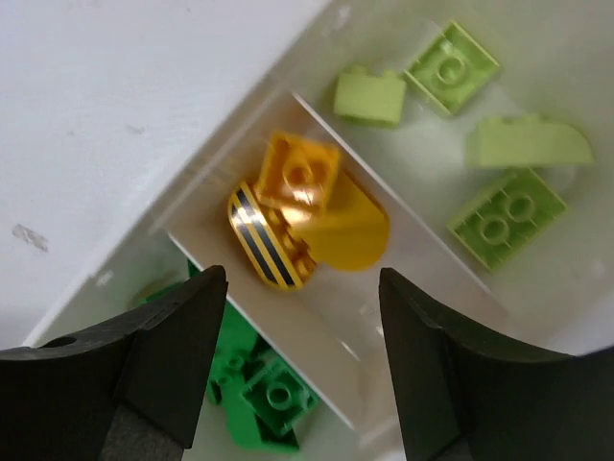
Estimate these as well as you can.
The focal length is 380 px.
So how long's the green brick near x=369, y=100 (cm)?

Estimated 3.1 cm.

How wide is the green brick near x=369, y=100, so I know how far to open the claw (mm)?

21 mm

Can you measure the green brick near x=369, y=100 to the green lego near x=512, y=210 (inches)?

They're about 3.5 in apart.

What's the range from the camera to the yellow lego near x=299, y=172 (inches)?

It's 6.6 in away.

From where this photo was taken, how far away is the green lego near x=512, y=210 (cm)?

18.3 cm or so.

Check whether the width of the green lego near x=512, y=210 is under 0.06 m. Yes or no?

Yes.

